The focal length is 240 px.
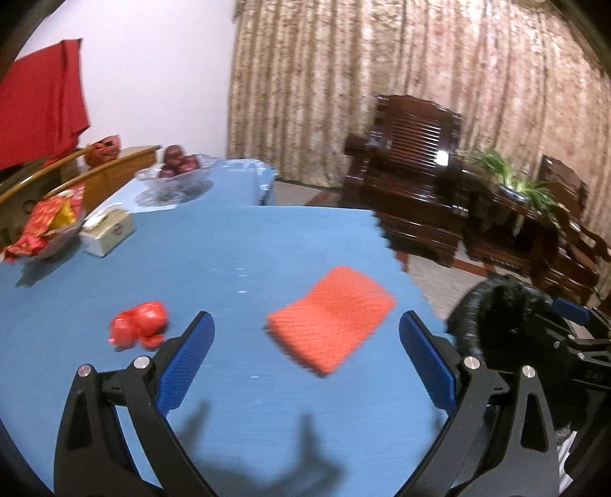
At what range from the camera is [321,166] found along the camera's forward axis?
219.1 cm

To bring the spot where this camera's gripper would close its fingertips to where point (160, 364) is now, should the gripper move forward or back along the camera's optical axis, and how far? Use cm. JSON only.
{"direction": "back", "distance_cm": 6.5}

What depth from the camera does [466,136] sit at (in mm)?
1463

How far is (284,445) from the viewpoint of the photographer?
0.160m

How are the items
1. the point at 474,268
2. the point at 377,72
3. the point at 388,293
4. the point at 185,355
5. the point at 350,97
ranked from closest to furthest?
1. the point at 185,355
2. the point at 388,293
3. the point at 474,268
4. the point at 377,72
5. the point at 350,97

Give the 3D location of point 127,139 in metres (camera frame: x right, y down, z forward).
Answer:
(-1.306, -0.810, 1.189)

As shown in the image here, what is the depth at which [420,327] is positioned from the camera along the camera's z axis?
9.0cm

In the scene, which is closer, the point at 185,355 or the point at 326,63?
the point at 185,355

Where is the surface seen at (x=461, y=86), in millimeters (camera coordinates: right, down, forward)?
(1294, -1378, 1277)

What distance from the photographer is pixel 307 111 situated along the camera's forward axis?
195.1 cm

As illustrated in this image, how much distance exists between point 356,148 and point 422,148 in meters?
0.724

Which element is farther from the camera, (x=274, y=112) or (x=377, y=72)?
(x=274, y=112)

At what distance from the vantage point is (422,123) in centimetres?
148.4

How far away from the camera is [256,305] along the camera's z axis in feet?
1.011

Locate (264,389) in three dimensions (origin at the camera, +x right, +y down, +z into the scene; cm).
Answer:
(-4.4, 14.2, 21.0)

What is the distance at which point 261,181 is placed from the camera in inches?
38.57

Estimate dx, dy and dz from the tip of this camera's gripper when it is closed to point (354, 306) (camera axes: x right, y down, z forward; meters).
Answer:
(0.058, 0.033, 0.150)

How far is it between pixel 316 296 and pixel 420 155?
5.660ft

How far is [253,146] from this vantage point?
7.516 feet

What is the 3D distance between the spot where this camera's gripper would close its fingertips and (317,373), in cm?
14.1

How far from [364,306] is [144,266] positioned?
0.371 metres

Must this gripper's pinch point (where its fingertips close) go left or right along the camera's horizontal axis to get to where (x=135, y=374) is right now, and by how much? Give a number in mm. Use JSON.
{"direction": "left", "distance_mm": 58}

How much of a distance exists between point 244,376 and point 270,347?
0.159 ft

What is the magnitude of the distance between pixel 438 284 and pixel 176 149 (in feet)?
4.345

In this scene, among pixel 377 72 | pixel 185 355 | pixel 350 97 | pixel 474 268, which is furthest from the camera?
pixel 350 97

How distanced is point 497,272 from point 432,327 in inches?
59.87

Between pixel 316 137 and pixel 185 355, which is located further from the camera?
pixel 316 137
